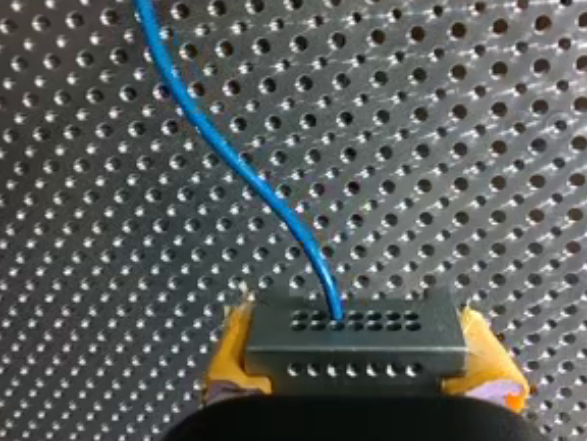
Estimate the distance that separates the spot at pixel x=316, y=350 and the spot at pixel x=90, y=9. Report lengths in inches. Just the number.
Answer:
11.2
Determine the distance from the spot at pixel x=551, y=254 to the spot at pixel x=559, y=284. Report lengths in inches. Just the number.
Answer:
0.8
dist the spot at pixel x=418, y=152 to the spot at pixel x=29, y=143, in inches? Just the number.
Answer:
9.0
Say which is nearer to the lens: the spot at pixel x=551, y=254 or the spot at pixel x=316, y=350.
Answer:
spot at pixel x=316, y=350
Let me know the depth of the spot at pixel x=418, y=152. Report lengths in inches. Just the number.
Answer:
13.1
